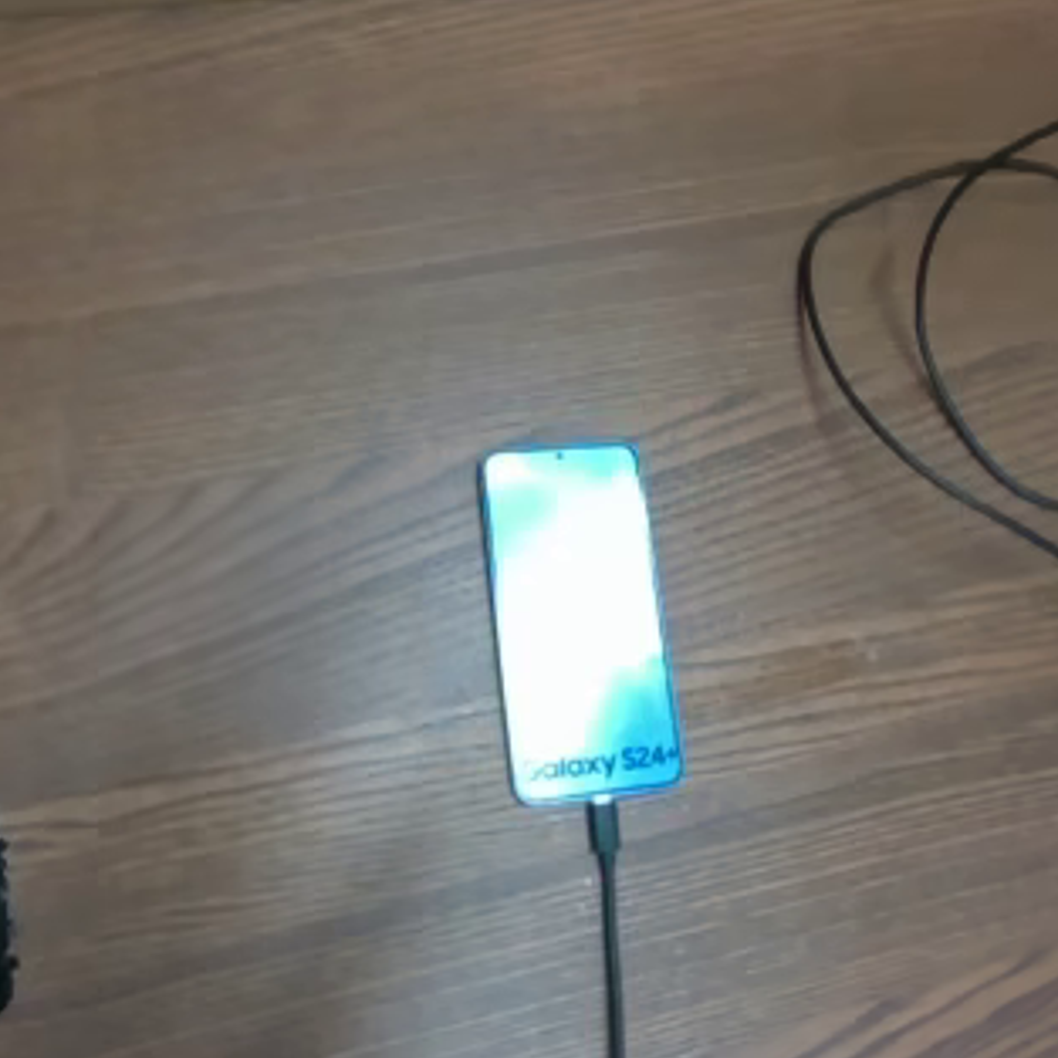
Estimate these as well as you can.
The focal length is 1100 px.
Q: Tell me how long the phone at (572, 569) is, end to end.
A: 15.7 centimeters
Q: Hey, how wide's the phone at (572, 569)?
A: 7.4 centimeters
